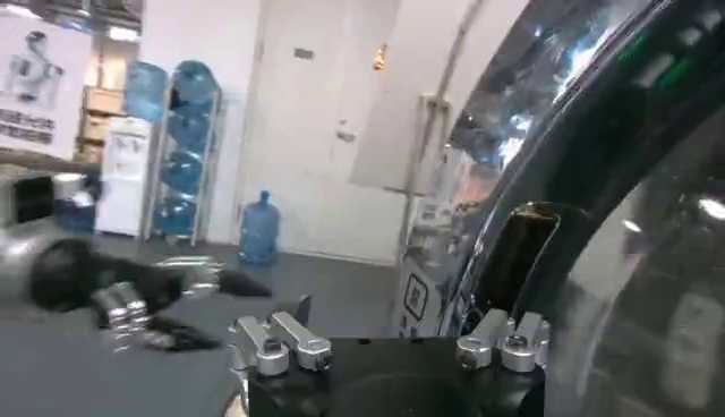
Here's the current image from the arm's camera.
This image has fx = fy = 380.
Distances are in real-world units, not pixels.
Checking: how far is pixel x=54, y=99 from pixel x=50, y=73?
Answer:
Just about 0.08 meters.
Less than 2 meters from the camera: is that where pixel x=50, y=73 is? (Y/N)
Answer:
Y
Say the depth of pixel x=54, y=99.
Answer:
1.24 meters from the camera.
